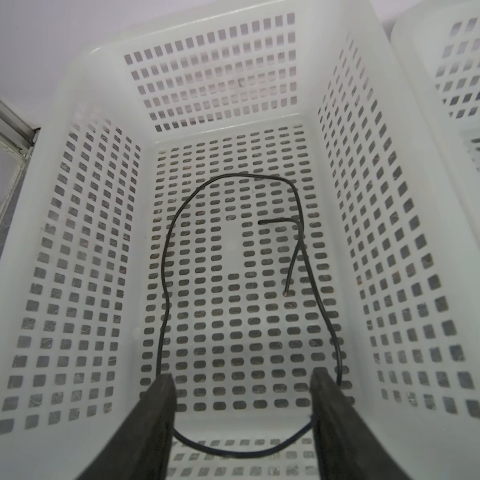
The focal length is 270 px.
Operator: Vertically, in the gripper's view, how far is the white basket at 297,105 from the jaws' center line? (in centimetres)
Robot: 7.5 up
Operator: How far forward until the jaws are level with the white basket at 297,105? (in centimetres) Number only.
Robot: 25.7
Operator: Is the tool tip left of the white basket at 297,105? Yes or no?
Robot: yes
